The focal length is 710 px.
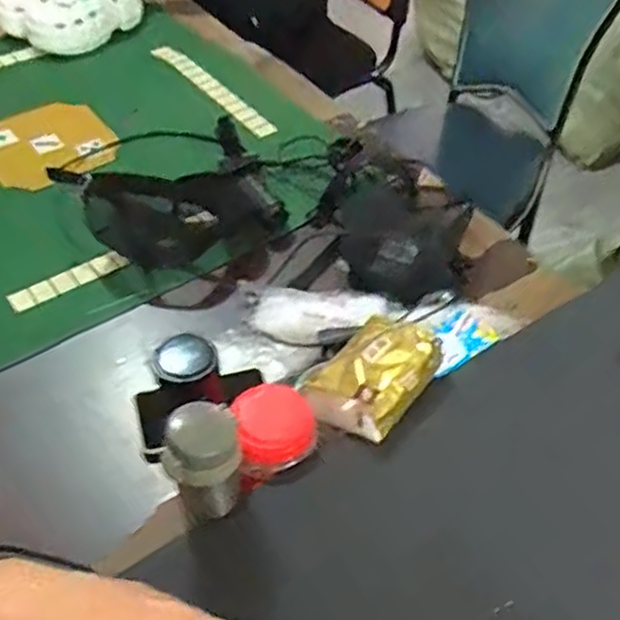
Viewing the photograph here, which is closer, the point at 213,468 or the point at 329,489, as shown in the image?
the point at 213,468

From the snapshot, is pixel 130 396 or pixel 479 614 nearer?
pixel 479 614

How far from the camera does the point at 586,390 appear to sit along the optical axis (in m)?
0.754

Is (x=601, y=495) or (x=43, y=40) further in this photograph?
(x=43, y=40)

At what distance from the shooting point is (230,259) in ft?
3.583

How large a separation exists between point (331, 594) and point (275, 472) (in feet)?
0.521

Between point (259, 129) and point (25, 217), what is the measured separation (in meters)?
0.433

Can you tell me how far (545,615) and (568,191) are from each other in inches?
74.72

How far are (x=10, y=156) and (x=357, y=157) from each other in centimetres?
57.8

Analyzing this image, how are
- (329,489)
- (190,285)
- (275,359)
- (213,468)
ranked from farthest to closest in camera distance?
1. (190,285)
2. (275,359)
3. (329,489)
4. (213,468)

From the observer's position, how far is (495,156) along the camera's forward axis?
83.59 inches

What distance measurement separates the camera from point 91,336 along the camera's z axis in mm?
956

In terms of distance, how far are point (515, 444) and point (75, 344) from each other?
579mm

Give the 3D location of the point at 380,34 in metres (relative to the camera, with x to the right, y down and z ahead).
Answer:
(0.210, -0.803, 2.148)

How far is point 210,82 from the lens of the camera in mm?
1500

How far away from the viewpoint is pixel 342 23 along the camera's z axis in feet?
6.843

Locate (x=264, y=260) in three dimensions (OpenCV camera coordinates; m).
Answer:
(-0.069, -0.073, 1.100)

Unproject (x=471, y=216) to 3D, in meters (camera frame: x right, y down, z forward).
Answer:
(0.244, -0.139, 1.073)

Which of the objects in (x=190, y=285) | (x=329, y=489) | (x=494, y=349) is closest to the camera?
(x=329, y=489)

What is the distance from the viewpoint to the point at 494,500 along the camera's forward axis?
0.758m

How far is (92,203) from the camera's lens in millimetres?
1065

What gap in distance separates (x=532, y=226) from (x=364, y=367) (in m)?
1.377

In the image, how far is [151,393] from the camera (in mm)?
846
